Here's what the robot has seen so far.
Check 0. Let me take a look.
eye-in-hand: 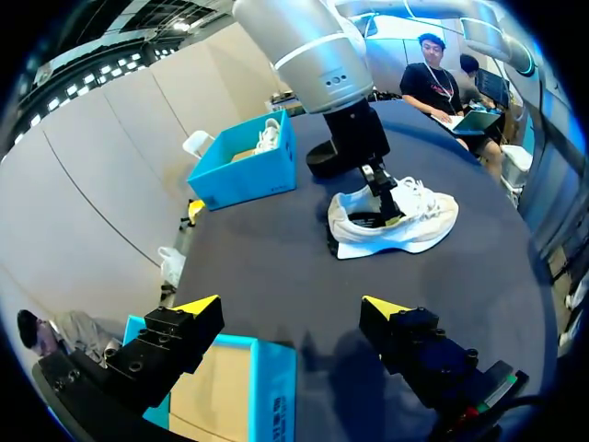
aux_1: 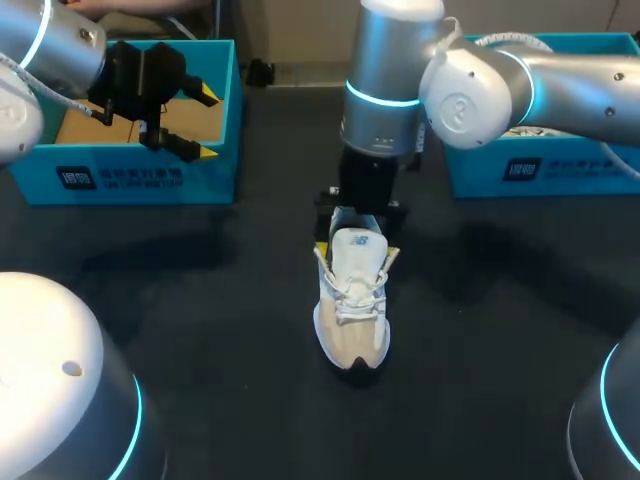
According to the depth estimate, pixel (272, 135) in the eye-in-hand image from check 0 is 601 mm from the camera.
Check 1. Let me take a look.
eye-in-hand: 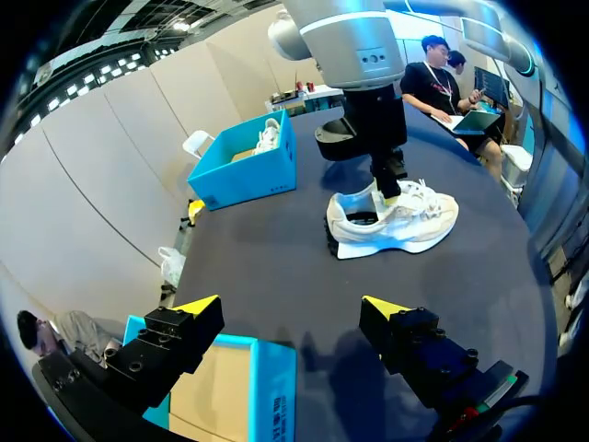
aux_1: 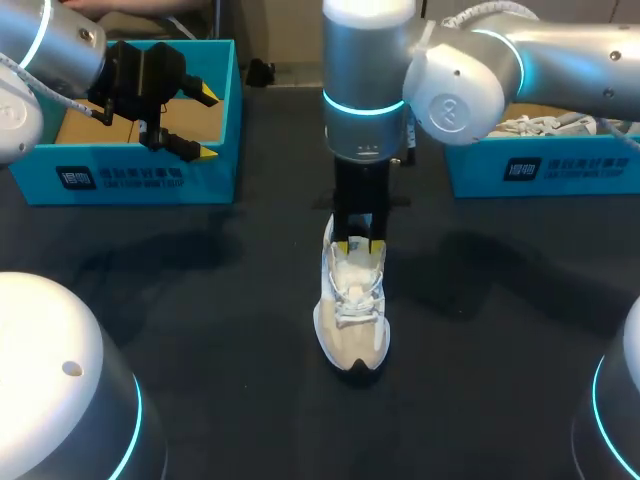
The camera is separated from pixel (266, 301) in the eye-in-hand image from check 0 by 361 mm.
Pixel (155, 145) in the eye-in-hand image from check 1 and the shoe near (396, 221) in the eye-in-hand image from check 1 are 2257 mm apart.
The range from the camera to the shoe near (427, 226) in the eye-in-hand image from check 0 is 292 mm.
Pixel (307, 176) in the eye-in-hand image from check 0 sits 572 mm from the camera.
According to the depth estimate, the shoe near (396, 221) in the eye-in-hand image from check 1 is 287 mm from the camera.
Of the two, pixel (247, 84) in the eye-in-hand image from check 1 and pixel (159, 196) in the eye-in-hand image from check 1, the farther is pixel (247, 84) in the eye-in-hand image from check 1.
